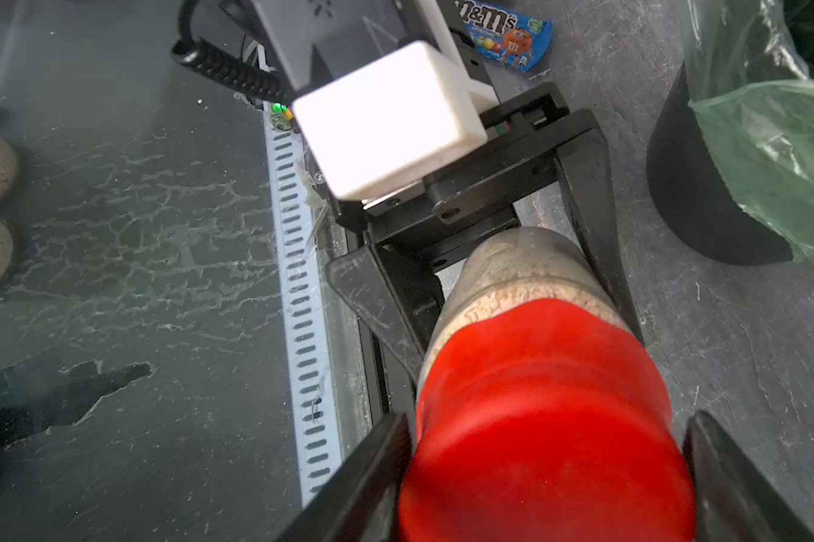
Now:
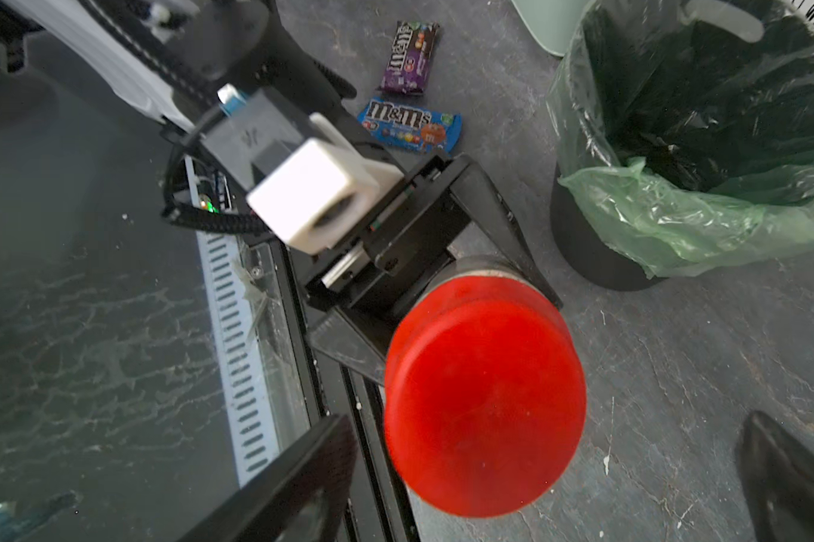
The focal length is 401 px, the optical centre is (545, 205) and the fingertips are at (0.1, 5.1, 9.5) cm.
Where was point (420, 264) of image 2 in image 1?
[479, 216]
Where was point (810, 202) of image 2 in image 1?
out of view
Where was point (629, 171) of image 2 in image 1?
out of view
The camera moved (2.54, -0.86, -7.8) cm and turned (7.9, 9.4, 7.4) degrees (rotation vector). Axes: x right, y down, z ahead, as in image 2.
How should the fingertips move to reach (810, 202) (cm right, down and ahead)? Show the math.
In image 1: out of view, so can't triangulate
Depth by eye ≈ 24.5 cm
Right of the camera = (x - centre x) · depth / focal length = (810 - 545) · 24.5 / 401 = 16.2 cm
Down from the camera = (y - centre y) · depth / focal length = (202 - 205) · 24.5 / 401 = -0.2 cm
From the fingertips = (right, down, depth) - fingertips = (16.2, -0.2, 24.5) - (0.1, 5.1, 9.5) = (16.1, -5.3, 15.0) cm
Between the fingers? no
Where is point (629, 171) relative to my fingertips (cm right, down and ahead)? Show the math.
In image 1: out of view, so can't triangulate
Depth by eye ≈ 22.3 cm
Right of the camera = (x - centre x) · depth / focal length = (629 - 545) · 22.3 / 401 = 4.7 cm
Down from the camera = (y - centre y) · depth / focal length = (171 - 205) · 22.3 / 401 = -1.9 cm
From the fingertips = (right, down, depth) - fingertips = (4.7, -1.9, 22.3) - (0.1, 5.1, 9.5) = (4.6, -7.0, 12.8) cm
Between the fingers? no
